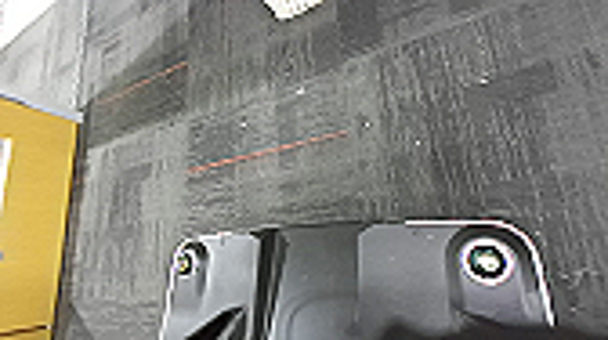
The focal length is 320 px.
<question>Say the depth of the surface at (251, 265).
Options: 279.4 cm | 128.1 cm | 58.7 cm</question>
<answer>58.7 cm</answer>
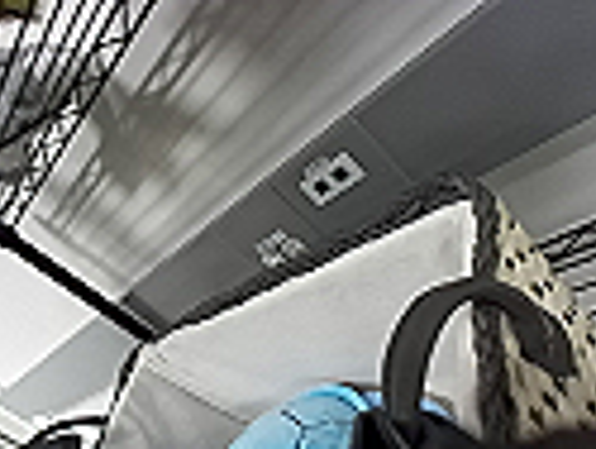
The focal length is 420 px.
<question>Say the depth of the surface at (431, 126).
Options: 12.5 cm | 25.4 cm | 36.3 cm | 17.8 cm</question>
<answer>36.3 cm</answer>
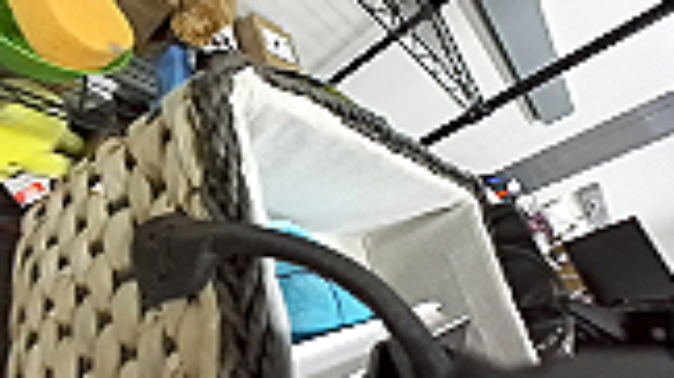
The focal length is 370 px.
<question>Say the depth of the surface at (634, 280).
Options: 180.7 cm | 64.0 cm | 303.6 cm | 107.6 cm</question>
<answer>180.7 cm</answer>
